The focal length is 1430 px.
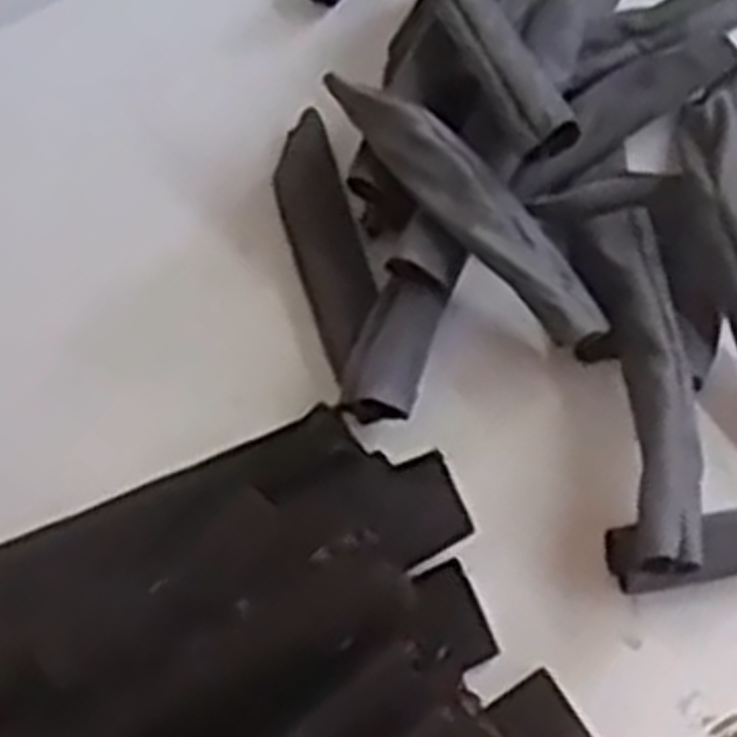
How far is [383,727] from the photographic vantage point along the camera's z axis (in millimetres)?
596

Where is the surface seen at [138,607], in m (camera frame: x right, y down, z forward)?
(-0.099, 0.103, 0.643)

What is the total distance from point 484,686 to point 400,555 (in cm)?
6.9

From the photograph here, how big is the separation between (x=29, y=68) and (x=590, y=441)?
1.440 ft

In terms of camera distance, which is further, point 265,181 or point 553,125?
point 265,181

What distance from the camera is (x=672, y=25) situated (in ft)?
2.519

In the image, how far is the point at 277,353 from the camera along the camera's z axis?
2.454 feet

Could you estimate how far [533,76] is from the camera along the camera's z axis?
717 mm

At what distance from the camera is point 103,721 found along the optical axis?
2.038 ft

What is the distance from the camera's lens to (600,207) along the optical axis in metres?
0.711

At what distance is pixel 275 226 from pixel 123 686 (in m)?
0.265

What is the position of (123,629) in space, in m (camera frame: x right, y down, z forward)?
(-0.104, 0.112, 0.640)

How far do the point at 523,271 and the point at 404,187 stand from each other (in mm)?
74

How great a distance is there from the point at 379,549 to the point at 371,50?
0.306 m

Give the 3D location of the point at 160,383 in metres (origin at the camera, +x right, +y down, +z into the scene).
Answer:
(-0.106, 0.007, 0.760)

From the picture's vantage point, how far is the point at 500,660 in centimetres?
65.3

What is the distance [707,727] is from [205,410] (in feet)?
0.968

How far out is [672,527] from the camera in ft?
2.098

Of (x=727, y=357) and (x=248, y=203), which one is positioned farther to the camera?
(x=248, y=203)

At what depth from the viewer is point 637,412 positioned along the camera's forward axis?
672 mm

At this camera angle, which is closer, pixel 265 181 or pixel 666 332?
pixel 666 332
